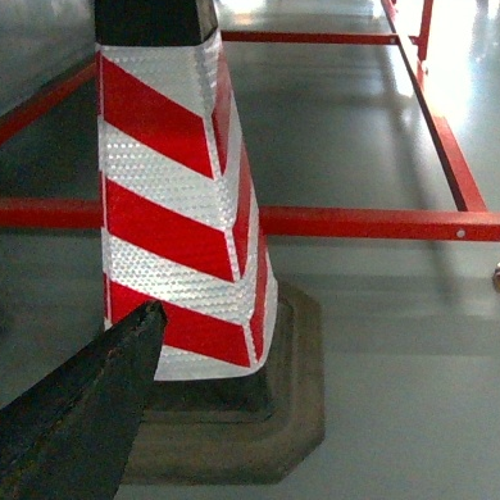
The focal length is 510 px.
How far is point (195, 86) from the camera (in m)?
0.518
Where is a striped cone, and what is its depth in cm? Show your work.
Position in the image: (185, 242)
Endpoints: (99, 135), (239, 128)
Span in the image = sqrt((239 - 99)^2 + (135 - 128)^2) = 140 px
Actual span ≈ 16.3 cm
Distance = focal length * actual span / span in the image = 510 * 16.3 / 140 = 59.4 cm
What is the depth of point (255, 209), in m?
0.724
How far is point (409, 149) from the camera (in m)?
1.520
